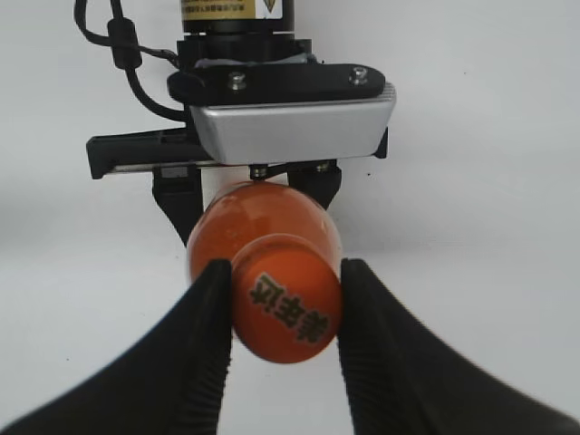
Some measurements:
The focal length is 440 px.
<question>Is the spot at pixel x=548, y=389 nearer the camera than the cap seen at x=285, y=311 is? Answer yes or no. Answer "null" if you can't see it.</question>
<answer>no</answer>
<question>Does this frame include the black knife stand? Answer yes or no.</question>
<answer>no</answer>
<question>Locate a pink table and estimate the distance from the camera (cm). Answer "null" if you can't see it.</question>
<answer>null</answer>
